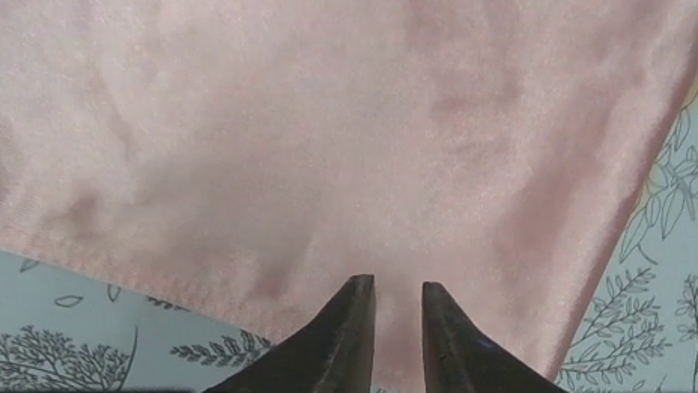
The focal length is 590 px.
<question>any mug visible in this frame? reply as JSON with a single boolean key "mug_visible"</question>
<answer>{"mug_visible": false}</answer>
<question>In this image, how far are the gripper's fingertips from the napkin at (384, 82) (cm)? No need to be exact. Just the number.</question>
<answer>6</answer>
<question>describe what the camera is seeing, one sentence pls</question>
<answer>A pale pink cloth lies on a light blue-grey surface printed with dark leafy sprigs, with two dark gripper fingertips at the bottom edge.</answer>
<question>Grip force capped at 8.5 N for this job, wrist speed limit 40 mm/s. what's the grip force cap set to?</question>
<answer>The grip force cap is 8.5 N.</answer>
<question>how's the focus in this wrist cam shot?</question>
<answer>It's a bit soft, with fine detail slightly blurred.</answer>
